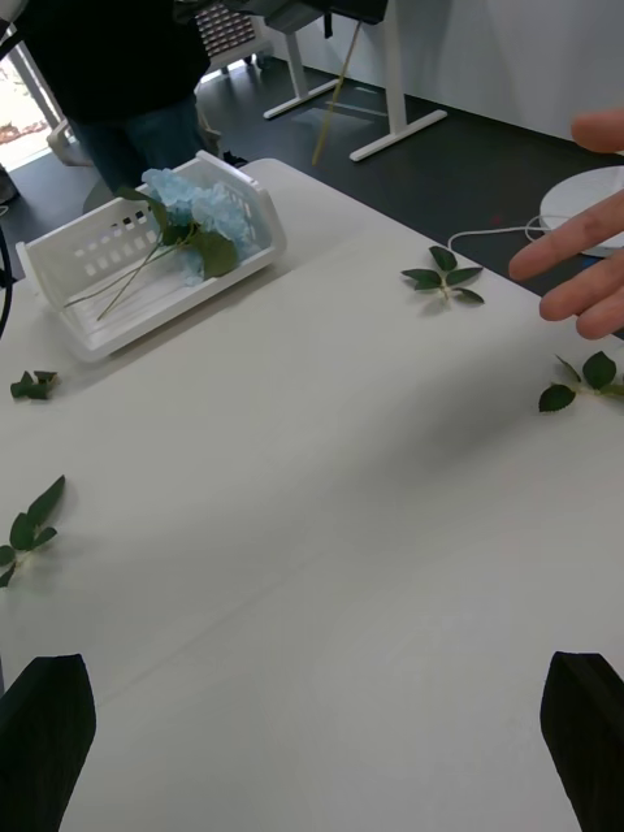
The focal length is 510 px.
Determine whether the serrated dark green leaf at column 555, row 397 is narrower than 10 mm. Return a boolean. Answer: False
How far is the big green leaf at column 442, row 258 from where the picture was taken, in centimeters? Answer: 72.4 cm.
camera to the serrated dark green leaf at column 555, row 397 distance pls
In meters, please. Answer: 0.515 m.
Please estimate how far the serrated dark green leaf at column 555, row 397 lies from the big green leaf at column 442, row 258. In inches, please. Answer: 11.8 in.
